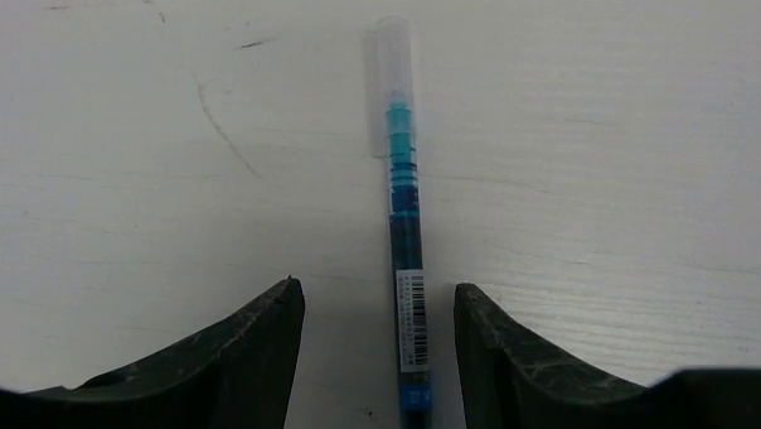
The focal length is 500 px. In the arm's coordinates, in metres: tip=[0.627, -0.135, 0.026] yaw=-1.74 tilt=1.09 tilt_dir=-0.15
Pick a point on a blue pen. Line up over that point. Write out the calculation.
Blue pen: pixel (391, 37)
Going straight down, the gripper lands at: (377, 295)
Error right in the image: about 0.004 m
Error up in the image: about 0.087 m
Image right, in the arm's axes = (cos(yaw), sin(yaw)) = (cos(-1.74), sin(-1.74)) = (-0.168, -0.986)
Image up, in the arm's axes = (-sin(yaw), cos(yaw)) = (0.986, -0.168)
Move = error right * image right + error up * image up = 0.004 * (-0.168, -0.986) + 0.087 * (0.986, -0.168) = (0.085, -0.019) m
New position = tip + move = (0.627, -0.135) + (0.085, -0.019) = (0.712, -0.154) m
Distance to move = sqrt(0.085^2 + (-0.019)^2) = 0.087 m
Lined up to begin with (within 0.02 m)? 0.087 >= 0.02, so no
